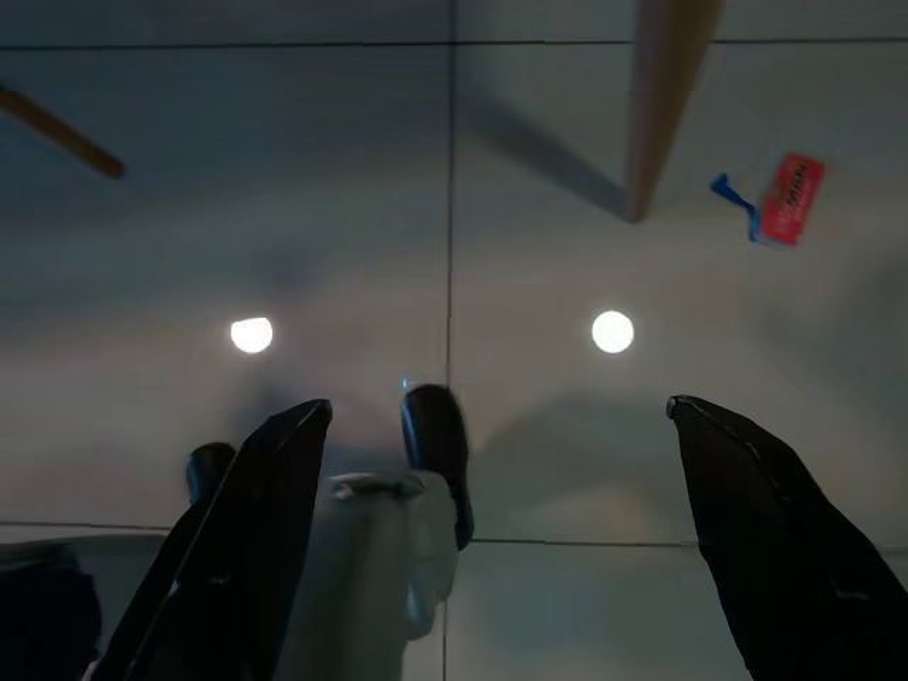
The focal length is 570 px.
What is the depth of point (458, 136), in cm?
66.9
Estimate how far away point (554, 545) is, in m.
0.662
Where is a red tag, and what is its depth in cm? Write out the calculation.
Location: (786, 205)
Edges: (773, 242), (805, 157)
Apparent size = √((805 − 773)² + (242 − 157)²) = 91 px
Actual size ≈ 10.0 cm
Distance from the camera = focal length × actual size ÷ apparent size = 570 × 10.0 ÷ 91 = 62.6 cm
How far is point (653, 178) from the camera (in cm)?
51.4
